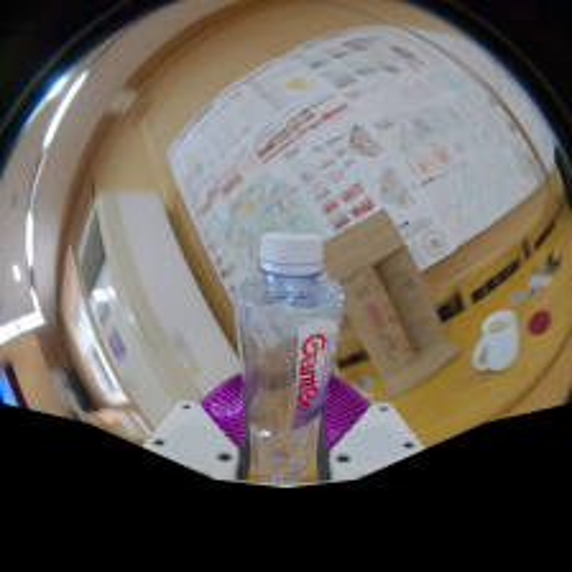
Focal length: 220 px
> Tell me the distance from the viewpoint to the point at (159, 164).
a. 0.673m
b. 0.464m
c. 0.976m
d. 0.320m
c.
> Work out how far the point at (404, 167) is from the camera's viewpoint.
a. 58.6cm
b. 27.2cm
a.
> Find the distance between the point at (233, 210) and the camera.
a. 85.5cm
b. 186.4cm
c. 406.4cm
a.
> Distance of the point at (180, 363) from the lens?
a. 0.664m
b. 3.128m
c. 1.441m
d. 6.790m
a.
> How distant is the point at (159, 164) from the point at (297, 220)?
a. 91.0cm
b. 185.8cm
a.
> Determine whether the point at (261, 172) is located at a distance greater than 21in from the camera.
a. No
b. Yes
b.
